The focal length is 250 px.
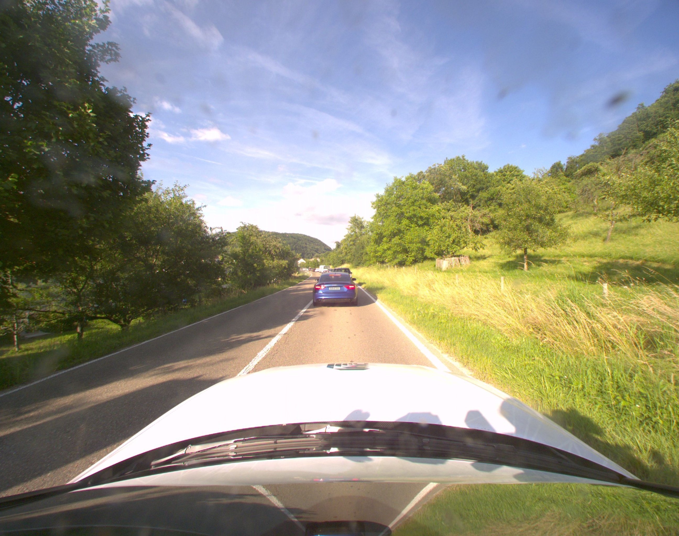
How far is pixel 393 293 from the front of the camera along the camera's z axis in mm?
13062

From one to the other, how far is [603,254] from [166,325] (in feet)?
69.8

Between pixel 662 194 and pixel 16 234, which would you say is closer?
pixel 16 234

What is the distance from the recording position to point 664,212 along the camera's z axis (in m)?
6.39

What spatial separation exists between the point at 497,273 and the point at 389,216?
1746 cm

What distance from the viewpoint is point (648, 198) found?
6482 mm

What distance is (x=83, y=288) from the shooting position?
9614mm

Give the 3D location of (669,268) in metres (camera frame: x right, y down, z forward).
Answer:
(13.37, 0.06, 10.45)

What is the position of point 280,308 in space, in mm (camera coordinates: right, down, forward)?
(-2449, 1586, 9751)

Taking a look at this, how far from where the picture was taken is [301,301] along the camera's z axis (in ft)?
38.1

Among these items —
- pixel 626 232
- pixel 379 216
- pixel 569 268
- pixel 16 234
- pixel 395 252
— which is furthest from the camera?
pixel 379 216

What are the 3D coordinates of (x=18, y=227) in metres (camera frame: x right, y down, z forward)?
(-6.48, -0.77, 5.05)

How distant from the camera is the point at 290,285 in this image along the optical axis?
2285 cm

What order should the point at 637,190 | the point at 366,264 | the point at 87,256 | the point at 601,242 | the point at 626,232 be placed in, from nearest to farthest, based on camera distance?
the point at 87,256 < the point at 637,190 < the point at 601,242 < the point at 626,232 < the point at 366,264

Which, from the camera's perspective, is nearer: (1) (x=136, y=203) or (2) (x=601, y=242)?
(1) (x=136, y=203)

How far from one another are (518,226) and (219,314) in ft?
50.5

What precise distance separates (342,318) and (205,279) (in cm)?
629

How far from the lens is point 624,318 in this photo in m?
3.93

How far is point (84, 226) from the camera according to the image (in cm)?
493

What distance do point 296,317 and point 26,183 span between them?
6210mm

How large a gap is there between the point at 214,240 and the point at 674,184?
15.9m

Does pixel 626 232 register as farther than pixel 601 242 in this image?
Yes

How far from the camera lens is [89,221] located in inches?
203
